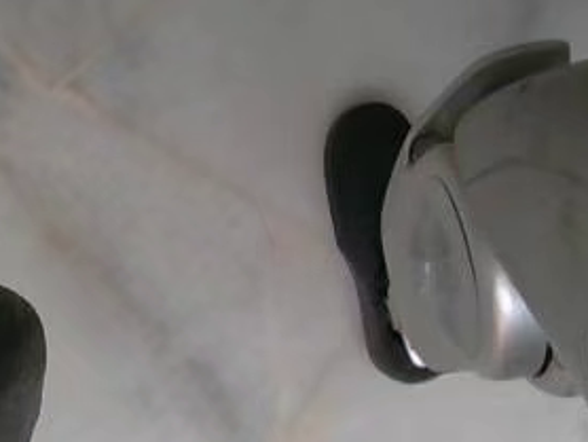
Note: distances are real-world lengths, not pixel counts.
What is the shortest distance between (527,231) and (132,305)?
0.417 metres

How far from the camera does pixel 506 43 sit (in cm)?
53.8

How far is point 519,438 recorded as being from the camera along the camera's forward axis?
1.888 ft

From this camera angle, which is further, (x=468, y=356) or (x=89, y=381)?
(x=89, y=381)

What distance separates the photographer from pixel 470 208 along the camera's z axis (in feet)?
0.691

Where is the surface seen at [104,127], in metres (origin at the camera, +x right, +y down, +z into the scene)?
(-0.120, -0.059, 0.549)

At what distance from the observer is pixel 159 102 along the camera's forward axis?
547mm

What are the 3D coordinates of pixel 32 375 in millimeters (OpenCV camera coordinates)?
(-30, 18, 98)

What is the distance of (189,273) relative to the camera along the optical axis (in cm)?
56.4

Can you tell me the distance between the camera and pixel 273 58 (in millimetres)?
542

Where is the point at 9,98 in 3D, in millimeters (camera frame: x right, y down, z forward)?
(-181, -78, 547)

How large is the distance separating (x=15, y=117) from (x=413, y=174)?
13.71 inches

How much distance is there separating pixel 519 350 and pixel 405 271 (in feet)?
0.393

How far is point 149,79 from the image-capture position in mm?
545

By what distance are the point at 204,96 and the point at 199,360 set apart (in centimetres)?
17.4

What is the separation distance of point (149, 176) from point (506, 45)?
23.6 cm

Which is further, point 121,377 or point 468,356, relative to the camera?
point 121,377

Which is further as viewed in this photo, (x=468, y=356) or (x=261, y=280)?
(x=261, y=280)

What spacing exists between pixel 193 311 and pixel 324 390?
10.2 cm

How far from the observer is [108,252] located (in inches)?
22.11

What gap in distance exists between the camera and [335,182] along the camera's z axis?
21.41 inches
